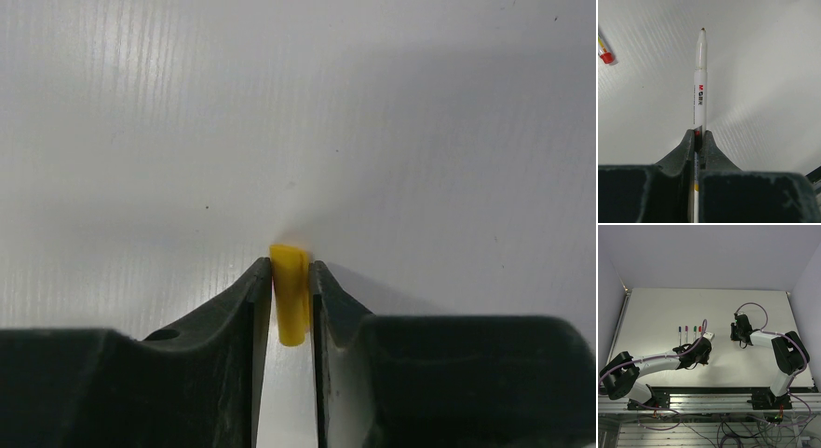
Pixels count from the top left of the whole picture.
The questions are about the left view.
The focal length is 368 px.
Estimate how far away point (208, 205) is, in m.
0.155
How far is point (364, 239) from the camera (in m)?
0.148
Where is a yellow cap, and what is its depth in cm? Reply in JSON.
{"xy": [290, 299], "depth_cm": 15.1}
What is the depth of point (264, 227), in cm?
15.3
